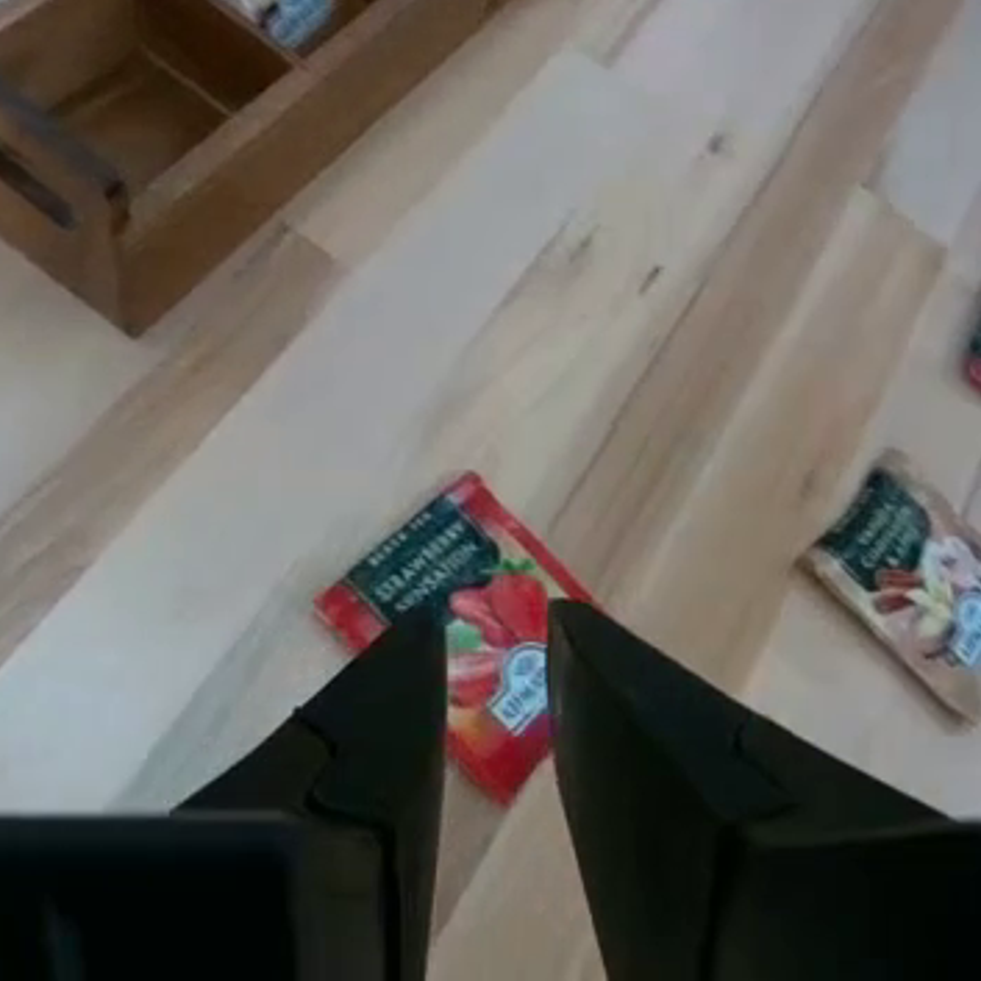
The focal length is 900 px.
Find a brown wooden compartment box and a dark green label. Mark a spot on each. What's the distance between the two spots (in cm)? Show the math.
Brown wooden compartment box: at (126, 123), depth ≈ 29.1 cm
Dark green label: at (879, 534), depth ≈ 30.0 cm
Offset across the image ≈ 28.3 cm
Depth offset = 30.0 − 29.1 = 0.9 cm
Straight-line distance = √(offset across the image² + depth offset²) = √(28.3² + 0.9²) = 28.3 cm
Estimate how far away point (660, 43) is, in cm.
37.1
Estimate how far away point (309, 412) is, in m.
0.276
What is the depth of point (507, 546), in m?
0.271
